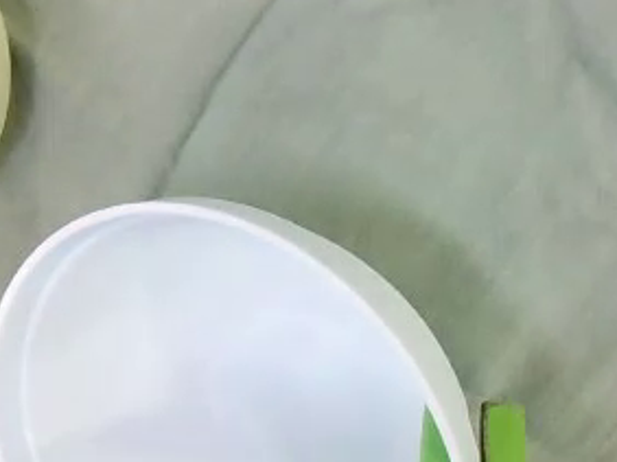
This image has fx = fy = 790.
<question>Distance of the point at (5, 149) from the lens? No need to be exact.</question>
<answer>9 in</answer>
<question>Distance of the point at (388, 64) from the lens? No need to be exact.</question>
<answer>7 in</answer>
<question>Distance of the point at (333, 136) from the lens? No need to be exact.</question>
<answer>7 in</answer>
